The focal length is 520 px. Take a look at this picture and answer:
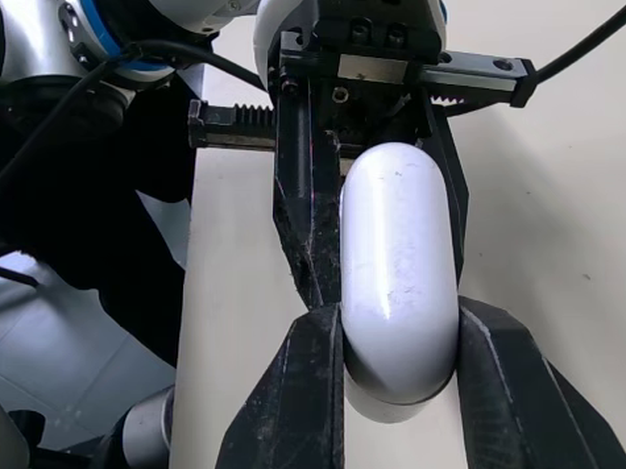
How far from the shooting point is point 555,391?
6.4 centimetres

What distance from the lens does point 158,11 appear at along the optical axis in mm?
244

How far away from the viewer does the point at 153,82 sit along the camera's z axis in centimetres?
28.5

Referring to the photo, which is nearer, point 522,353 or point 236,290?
point 522,353

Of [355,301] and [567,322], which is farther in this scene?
[567,322]

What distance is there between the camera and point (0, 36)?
0.270m

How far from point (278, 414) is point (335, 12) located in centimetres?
10.9

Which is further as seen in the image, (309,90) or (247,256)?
(247,256)

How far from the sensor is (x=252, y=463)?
0.199 feet

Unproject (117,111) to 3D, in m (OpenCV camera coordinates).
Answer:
(-0.108, -0.068, 0.299)

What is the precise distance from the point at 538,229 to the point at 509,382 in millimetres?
195

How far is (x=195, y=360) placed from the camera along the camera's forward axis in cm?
25.6

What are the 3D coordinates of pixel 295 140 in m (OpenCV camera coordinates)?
(-0.004, -0.024, 0.137)

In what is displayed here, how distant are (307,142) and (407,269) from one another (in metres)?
0.060

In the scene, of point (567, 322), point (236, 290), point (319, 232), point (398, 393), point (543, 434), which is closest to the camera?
point (543, 434)

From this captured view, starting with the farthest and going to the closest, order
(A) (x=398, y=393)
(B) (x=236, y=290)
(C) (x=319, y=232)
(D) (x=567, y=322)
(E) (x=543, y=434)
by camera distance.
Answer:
(B) (x=236, y=290) → (D) (x=567, y=322) → (C) (x=319, y=232) → (A) (x=398, y=393) → (E) (x=543, y=434)

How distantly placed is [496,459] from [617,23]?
0.532 feet

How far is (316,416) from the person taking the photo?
6.4cm

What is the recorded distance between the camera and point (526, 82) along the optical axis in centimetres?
15.9

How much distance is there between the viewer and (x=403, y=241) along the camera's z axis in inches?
3.52

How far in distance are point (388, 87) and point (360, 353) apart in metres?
0.090

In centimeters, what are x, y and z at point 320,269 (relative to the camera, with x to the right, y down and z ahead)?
(0.2, 0.7, 10.8)
